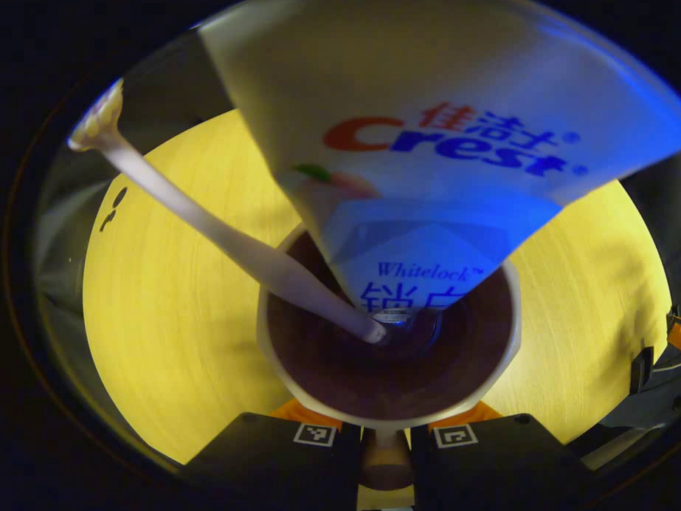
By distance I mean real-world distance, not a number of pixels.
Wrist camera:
Operator: Can you estimate how far the spot at pixel [234, 315] is from the spot at pixel [234, 328]? Tell me briefly.
Robot: About 1.4 cm apart.
Operator: What's the distance to the spot at pixel [278, 241] from the camera position? Tell me briefly.
Robot: About 22.0 cm from the camera.
Operator: delta depth the spot at pixel [234, 315] vs the spot at pixel [447, 421]? Tell me briefly.
Robot: 13.9 cm more distance.
